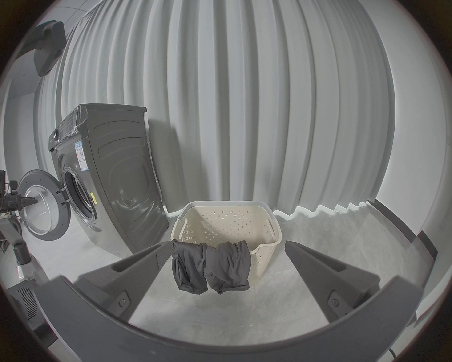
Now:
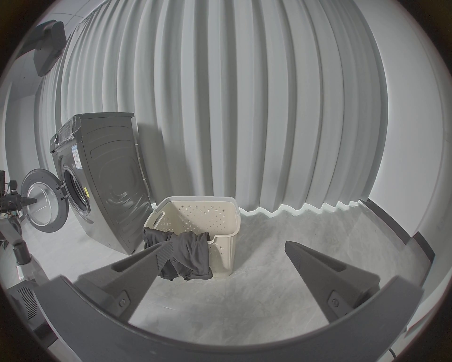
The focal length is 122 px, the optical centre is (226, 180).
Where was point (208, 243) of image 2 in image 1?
[251, 254]
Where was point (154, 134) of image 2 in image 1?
[166, 132]
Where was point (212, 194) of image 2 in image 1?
[228, 197]
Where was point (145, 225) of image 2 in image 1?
[173, 238]
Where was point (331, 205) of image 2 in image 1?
[343, 206]
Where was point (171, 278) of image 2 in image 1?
[201, 292]
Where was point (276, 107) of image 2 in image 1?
[299, 108]
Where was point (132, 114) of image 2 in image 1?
[145, 109]
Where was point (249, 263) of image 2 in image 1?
[274, 267]
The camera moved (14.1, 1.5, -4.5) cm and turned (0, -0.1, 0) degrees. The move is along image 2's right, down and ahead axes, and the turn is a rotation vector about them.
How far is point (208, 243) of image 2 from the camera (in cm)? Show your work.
Match in image 1: (251, 254)
Lens distortion: too large to triangulate
Depth by eye ≈ 39.9 cm
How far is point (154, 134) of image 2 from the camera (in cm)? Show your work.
Match in image 1: (166, 132)
Lens distortion: too large to triangulate
Depth by eye ≈ 84.0 cm
